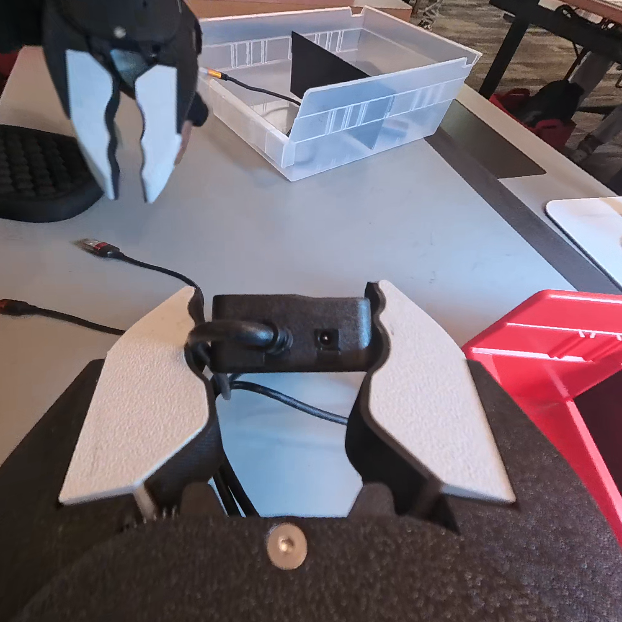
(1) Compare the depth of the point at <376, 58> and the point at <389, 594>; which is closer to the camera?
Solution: the point at <389, 594>
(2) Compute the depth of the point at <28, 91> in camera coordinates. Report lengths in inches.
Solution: about 17.0 inches
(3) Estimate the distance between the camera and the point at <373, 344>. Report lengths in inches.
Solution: about 4.1 inches
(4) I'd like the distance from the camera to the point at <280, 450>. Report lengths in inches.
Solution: about 8.5 inches
